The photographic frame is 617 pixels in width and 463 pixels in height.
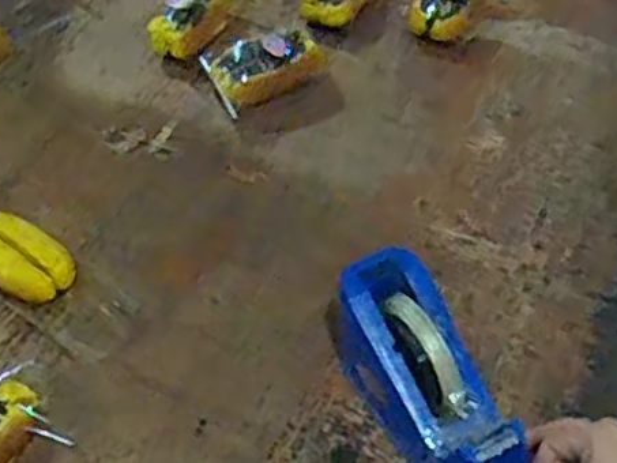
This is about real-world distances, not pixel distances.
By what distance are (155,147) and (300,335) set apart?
29.2 cm

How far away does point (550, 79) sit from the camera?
870 millimetres

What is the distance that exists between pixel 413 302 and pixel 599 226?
25.9 cm

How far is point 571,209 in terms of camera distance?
770 mm

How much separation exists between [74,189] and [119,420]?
28.2cm

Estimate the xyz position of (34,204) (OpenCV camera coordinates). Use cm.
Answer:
(-28.2, -2.7, 83.4)

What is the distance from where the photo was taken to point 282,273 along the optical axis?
74.9cm

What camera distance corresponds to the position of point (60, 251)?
0.766 m

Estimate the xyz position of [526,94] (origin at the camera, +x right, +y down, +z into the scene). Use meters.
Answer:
(0.234, -0.147, 0.858)

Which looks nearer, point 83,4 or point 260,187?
point 260,187

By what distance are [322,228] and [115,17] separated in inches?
18.60

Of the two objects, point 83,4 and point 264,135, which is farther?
point 83,4

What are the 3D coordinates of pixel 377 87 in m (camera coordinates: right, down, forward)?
(0.077, -0.160, 0.894)

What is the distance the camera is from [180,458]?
0.642 metres

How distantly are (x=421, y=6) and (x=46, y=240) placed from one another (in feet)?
1.585

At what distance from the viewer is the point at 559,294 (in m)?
0.711

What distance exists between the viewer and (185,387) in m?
0.684

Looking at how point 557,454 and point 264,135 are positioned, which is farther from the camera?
point 264,135

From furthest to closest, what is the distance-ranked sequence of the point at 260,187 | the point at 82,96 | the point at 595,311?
the point at 82,96
the point at 260,187
the point at 595,311

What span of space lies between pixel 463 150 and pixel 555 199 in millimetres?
109

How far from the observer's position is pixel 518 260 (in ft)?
2.413

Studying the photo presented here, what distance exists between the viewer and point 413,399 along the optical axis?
1.920 ft

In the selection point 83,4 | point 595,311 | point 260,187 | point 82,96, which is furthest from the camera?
point 83,4
